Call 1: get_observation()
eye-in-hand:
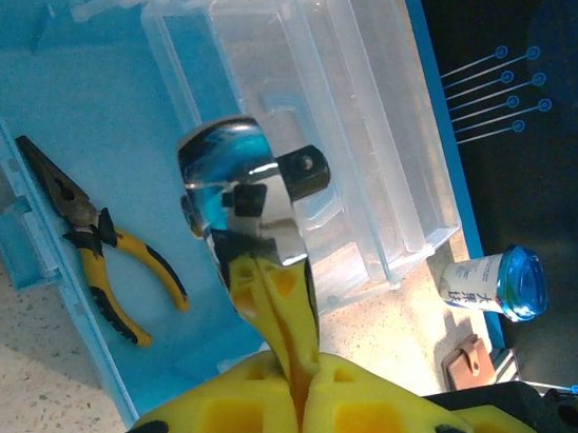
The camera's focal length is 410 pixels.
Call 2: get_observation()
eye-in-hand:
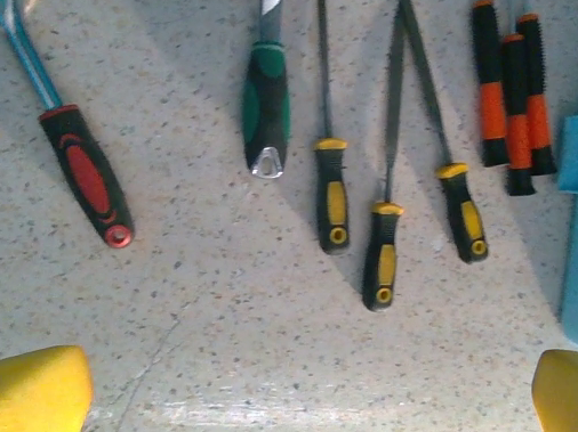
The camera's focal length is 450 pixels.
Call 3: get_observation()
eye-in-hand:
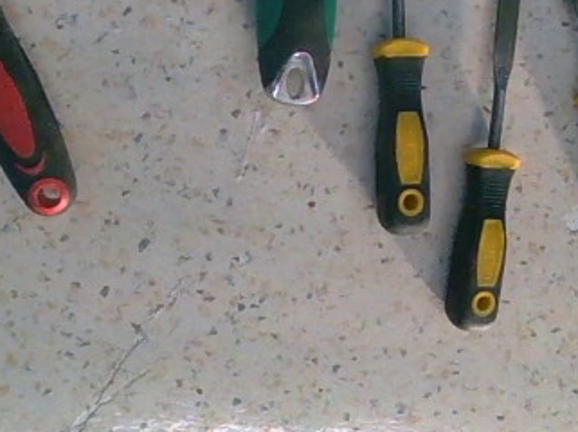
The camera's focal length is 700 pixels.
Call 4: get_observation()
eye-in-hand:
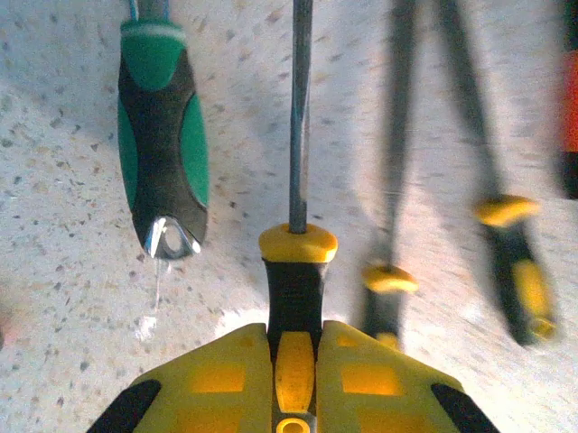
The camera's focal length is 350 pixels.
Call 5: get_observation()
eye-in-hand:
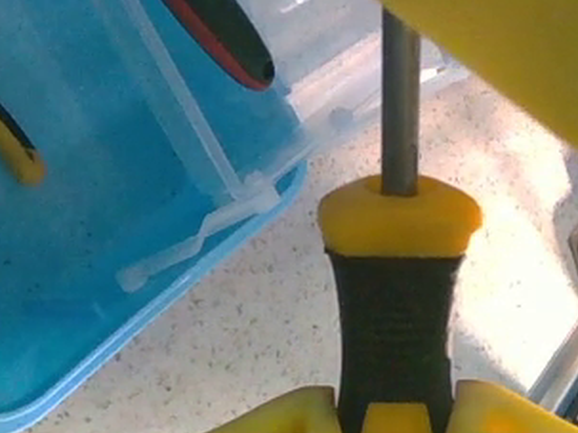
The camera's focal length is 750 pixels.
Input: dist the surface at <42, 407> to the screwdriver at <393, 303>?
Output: approx 170 mm
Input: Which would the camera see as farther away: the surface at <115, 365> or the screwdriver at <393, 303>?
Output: Looks like the surface at <115, 365>.
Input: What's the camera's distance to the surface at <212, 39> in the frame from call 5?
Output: 242 mm.
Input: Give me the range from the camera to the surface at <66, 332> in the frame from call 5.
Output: Somewhere near 251 mm.
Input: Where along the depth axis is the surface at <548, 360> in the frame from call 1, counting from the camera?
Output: About 655 mm.
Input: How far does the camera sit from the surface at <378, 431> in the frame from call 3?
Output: The depth is 250 mm.
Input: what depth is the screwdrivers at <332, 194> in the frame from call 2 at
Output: Maybe 229 mm.
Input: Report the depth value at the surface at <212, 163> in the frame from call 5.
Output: Estimated at 237 mm.
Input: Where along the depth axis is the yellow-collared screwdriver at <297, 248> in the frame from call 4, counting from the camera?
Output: Looks like 74 mm.
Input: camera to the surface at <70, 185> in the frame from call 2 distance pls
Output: That's 199 mm.
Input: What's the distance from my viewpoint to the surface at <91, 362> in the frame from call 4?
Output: Roughly 129 mm from the viewpoint.
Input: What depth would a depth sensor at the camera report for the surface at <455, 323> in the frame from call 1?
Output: Roughly 588 mm.
